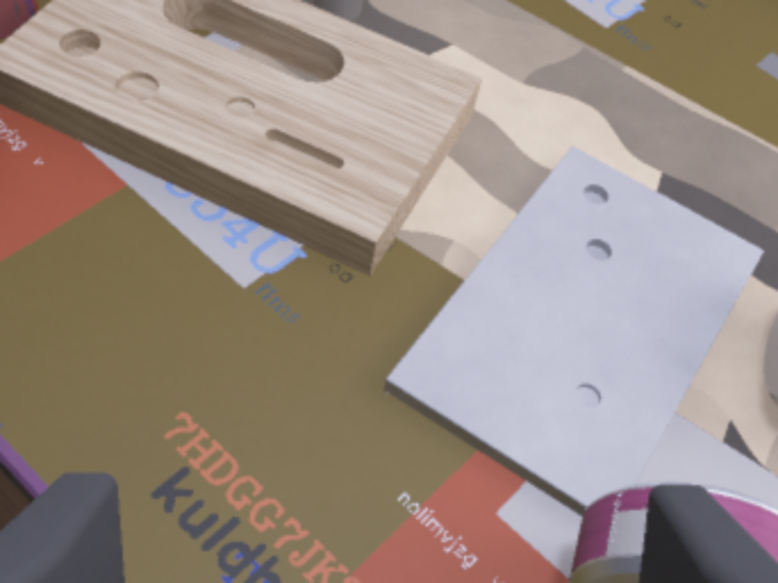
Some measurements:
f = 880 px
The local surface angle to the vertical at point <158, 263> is 90°.
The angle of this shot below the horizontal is 53°.
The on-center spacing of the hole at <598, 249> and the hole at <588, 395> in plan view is 3 inches.
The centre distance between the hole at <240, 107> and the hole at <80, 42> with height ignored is 4 inches.
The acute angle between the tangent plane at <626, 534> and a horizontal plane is 53°.
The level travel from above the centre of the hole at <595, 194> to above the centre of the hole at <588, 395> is 5 inches.
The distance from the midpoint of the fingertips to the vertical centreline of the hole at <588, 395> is 7 inches.
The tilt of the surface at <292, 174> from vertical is 90°.
